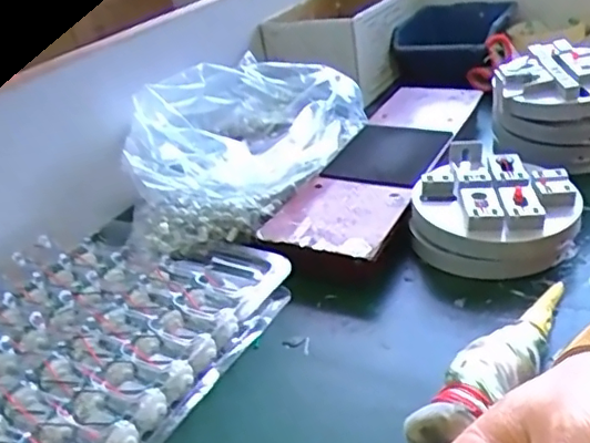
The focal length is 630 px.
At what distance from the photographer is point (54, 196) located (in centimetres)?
61.8

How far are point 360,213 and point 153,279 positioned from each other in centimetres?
14.5

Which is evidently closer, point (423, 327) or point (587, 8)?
point (423, 327)

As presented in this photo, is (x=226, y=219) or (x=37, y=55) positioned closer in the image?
(x=226, y=219)

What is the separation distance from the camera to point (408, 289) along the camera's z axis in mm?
393

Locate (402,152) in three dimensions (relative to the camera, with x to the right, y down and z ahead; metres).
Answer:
(0.085, -0.055, 0.501)

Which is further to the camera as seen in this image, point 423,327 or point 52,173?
point 52,173

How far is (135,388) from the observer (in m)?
0.32

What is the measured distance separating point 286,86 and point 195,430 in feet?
1.17

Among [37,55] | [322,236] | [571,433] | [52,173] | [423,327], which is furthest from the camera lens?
[37,55]

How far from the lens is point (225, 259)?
15.44 inches

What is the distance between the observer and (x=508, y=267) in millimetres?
378

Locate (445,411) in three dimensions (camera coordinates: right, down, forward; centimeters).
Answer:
(6.2, 7.8, 25.9)

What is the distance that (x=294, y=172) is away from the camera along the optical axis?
1.529 feet

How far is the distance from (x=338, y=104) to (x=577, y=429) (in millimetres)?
398

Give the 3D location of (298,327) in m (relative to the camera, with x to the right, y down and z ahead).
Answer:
(0.002, 0.062, 0.371)

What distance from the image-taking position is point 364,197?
445 mm

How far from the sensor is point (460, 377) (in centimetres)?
27.5

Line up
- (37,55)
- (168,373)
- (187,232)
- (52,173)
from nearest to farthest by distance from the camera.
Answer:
1. (168,373)
2. (187,232)
3. (52,173)
4. (37,55)

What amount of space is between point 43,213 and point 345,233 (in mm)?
371

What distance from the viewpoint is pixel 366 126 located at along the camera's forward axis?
562mm

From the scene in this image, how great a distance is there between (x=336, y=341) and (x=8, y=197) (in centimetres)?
41.3

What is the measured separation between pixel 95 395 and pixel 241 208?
0.18 m
